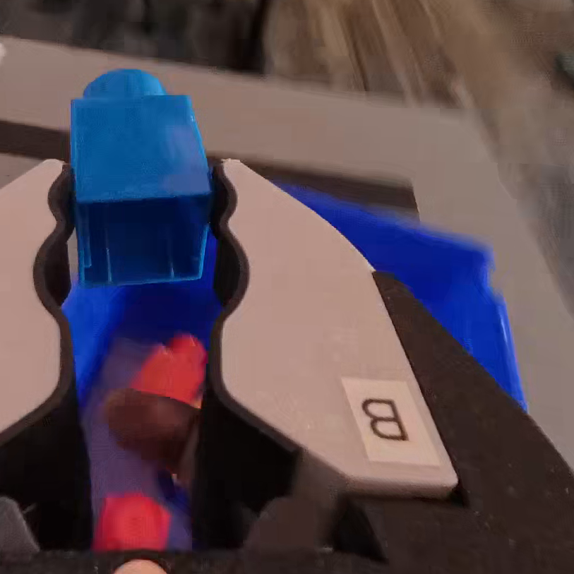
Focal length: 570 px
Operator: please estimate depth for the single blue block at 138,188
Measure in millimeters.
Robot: 118mm
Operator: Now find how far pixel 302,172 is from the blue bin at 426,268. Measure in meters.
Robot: 0.193m
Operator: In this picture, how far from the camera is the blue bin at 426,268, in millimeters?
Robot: 370mm
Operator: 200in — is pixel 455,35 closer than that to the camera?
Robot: yep
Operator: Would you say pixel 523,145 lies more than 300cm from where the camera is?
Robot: nope
